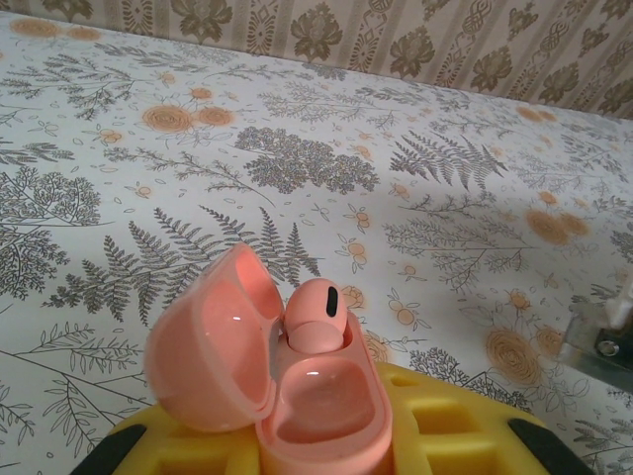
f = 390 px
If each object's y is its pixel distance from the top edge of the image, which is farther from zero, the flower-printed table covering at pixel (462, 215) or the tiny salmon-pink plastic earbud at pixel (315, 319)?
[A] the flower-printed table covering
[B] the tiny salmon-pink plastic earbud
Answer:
[B]
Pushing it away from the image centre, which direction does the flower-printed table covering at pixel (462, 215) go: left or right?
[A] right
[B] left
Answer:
[A]
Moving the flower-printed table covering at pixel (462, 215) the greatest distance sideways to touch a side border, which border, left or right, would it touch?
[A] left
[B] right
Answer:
[A]
